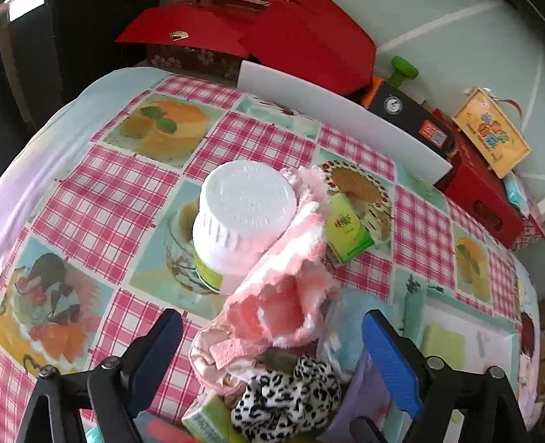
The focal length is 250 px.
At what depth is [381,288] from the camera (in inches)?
9.00

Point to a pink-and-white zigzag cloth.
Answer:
(284, 287)

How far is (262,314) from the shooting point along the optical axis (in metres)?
0.110

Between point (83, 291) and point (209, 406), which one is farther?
point (83, 291)

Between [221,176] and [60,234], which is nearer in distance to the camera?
[221,176]

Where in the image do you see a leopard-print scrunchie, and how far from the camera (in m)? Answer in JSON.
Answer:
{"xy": [288, 395], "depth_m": 0.115}

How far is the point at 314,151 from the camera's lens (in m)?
0.294

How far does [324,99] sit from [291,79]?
2.36 inches

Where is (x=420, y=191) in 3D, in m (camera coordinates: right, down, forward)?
(0.220, -0.049, 0.321)

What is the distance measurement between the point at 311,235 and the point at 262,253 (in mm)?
36

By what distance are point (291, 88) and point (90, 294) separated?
1.234 feet

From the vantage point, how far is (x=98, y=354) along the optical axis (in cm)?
13.5

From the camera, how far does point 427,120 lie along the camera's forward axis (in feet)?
1.070

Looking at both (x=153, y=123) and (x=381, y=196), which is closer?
(x=153, y=123)

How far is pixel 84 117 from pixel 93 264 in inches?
8.38

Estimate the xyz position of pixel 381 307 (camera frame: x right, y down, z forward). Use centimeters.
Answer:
(9.9, 7.6, 19.8)

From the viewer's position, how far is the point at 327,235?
0.217m

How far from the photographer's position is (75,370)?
11.9cm

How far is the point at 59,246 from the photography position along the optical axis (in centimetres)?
16.0

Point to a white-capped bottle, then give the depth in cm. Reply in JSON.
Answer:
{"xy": [243, 218], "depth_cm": 11.4}
